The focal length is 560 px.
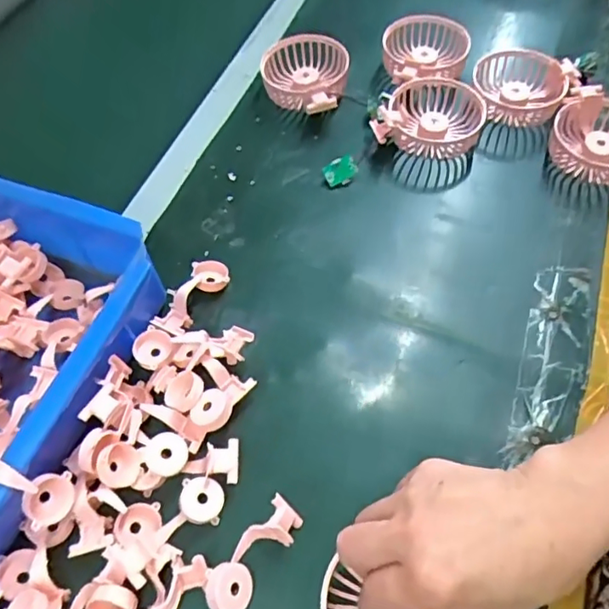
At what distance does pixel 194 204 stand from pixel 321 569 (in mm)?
324

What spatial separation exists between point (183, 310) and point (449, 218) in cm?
24.7

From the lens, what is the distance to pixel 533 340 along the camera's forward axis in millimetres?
436

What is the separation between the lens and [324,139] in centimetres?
55.0

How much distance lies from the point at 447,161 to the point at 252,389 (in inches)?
11.52

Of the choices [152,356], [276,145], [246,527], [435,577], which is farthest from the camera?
[276,145]

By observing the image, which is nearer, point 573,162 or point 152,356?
point 152,356

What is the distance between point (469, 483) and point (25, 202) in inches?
15.49

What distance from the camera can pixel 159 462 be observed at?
14.76 inches

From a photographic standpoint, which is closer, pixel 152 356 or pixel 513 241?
pixel 152 356

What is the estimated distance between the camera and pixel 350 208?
510 millimetres

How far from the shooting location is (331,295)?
459 mm

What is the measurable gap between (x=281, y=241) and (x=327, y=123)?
0.472 ft

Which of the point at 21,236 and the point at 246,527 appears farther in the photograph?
the point at 21,236

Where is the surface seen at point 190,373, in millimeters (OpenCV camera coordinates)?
(-82, 50, 403)

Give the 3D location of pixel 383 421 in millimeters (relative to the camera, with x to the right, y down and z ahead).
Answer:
(56, 84, 404)

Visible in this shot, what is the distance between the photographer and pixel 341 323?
1.466 ft

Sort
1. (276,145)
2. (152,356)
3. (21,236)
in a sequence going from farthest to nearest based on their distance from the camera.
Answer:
(276,145), (21,236), (152,356)

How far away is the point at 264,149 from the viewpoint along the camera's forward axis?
21.91 inches

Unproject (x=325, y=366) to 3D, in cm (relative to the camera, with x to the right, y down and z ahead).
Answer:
(1.6, 4.7, 42.9)

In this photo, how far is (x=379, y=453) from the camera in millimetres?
392

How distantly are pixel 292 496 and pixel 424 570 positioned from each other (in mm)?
127

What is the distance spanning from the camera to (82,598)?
341mm
